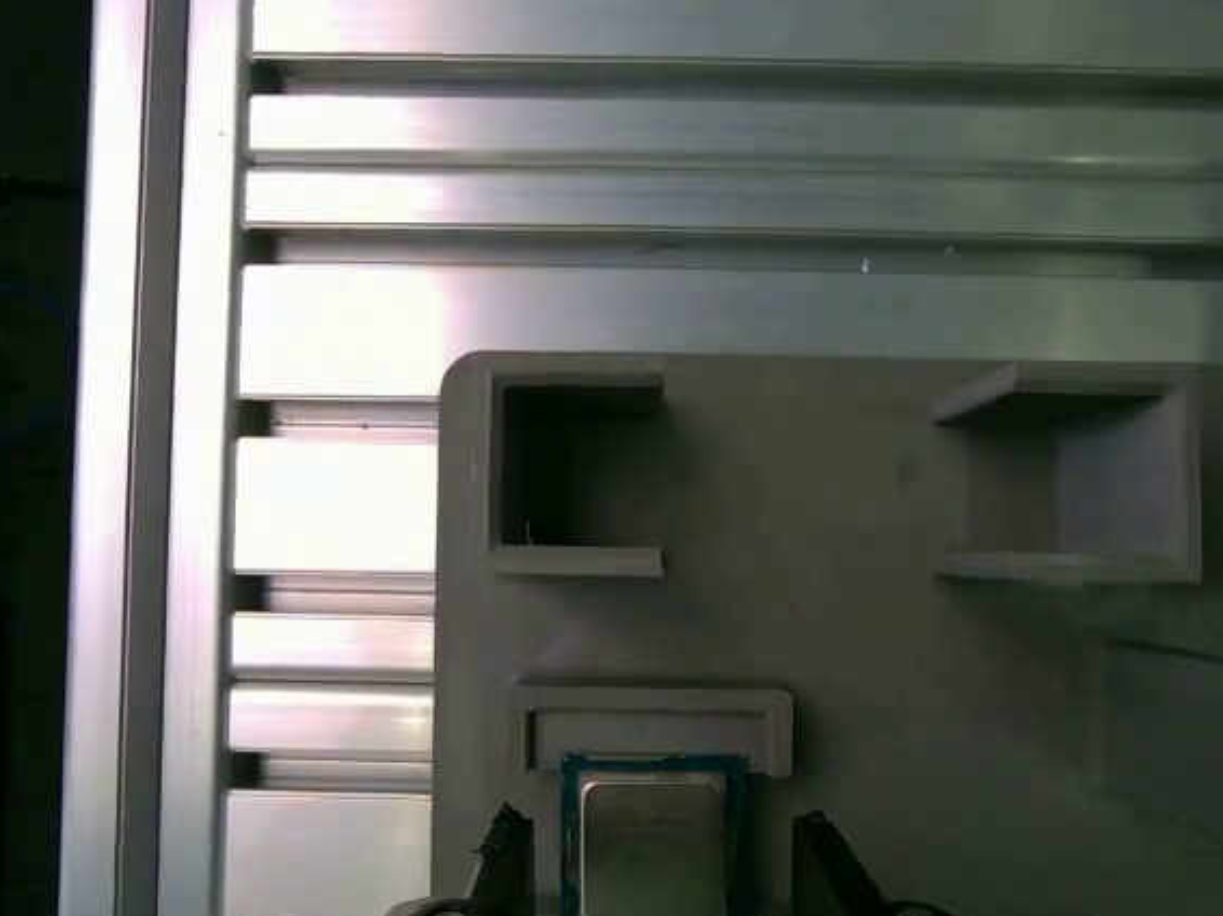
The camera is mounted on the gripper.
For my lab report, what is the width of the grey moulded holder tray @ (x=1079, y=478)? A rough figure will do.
2 in
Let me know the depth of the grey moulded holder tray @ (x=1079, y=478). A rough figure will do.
7 in
